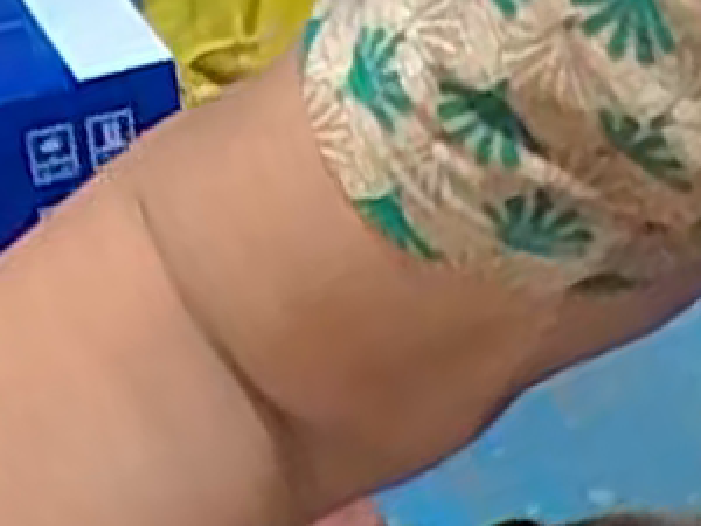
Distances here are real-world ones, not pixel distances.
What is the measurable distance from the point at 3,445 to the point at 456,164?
108mm

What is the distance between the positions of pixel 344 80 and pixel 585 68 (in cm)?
5.4

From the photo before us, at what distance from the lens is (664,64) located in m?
0.281

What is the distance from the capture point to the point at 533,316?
349 mm

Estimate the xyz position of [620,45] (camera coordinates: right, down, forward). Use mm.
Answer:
(43, -35, 285)

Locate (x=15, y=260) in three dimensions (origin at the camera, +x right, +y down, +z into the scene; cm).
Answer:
(-7.2, 0.0, 38.0)

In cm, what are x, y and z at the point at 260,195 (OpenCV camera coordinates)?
(-1.8, -1.3, 35.0)

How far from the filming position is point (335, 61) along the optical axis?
330mm

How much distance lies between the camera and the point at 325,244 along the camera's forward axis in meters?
0.338

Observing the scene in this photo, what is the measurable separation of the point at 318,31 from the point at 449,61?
0.133 feet

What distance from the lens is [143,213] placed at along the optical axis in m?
0.375

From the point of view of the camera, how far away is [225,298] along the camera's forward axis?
356 millimetres

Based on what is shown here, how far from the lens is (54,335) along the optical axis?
1.189ft

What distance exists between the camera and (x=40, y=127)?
84.9cm

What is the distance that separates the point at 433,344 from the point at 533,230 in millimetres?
48

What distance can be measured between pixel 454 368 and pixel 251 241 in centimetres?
5.1

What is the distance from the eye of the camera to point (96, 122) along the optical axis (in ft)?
2.831
